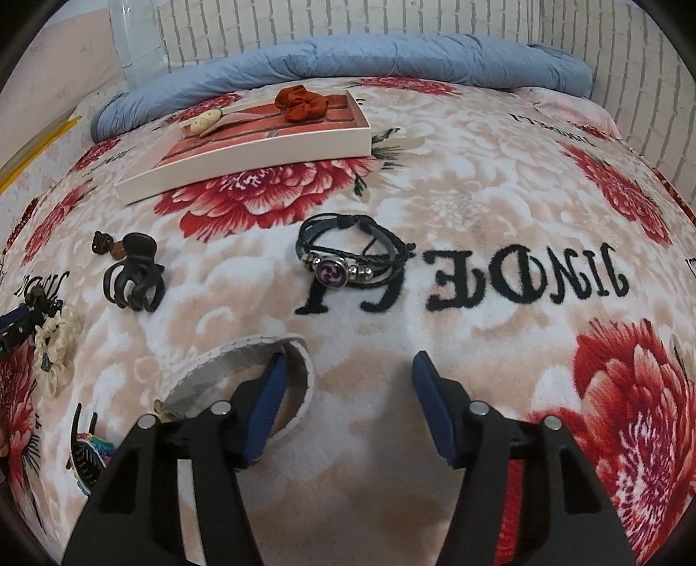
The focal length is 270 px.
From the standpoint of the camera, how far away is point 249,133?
13.39 inches

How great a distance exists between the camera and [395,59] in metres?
0.575

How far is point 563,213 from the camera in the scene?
20.1 centimetres

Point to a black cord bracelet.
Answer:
[352, 248]

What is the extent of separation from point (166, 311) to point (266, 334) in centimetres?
8.3

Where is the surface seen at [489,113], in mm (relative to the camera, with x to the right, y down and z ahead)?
(278, -340, 398)

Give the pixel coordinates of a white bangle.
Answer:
(304, 370)

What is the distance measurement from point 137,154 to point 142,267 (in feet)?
1.614

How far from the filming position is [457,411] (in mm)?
74

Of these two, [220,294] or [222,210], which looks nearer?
[220,294]

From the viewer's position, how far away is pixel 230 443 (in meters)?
0.060

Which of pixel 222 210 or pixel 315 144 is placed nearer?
pixel 222 210

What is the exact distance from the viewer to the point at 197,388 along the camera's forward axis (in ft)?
0.345

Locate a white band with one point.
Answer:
(244, 361)

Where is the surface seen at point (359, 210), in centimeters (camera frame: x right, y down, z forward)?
(0.8, -6.1, 21.3)

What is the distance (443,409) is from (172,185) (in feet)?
1.118

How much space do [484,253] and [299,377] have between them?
5.79 inches

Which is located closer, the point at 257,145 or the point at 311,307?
the point at 311,307

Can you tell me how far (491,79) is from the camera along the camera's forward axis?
569 millimetres

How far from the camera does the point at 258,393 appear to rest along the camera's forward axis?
0.083 m
